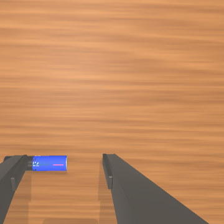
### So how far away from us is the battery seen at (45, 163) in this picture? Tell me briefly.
Its depth is about 119 mm.

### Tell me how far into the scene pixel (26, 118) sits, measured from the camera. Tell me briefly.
Approximately 118 mm.

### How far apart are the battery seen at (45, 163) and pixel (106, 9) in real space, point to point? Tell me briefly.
About 105 mm, straight-line.

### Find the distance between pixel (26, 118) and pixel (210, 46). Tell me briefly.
The distance is about 128 mm.

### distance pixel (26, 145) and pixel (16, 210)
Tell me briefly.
Around 60 mm, point to point.

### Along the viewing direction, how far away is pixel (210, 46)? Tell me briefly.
It's roughly 127 mm from the lens.

